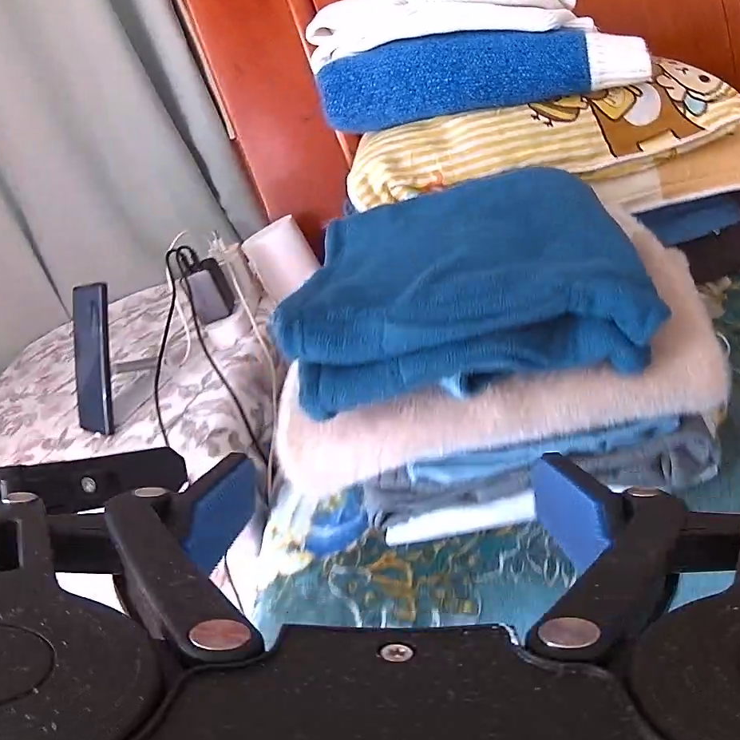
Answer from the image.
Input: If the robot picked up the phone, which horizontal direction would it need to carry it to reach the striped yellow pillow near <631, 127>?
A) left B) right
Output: B) right
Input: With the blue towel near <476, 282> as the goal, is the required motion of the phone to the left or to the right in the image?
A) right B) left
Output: A) right
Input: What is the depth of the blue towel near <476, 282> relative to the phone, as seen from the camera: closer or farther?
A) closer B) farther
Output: A) closer
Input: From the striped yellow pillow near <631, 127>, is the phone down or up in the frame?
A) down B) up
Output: A) down
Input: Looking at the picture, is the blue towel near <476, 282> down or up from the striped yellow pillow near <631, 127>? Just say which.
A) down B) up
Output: A) down
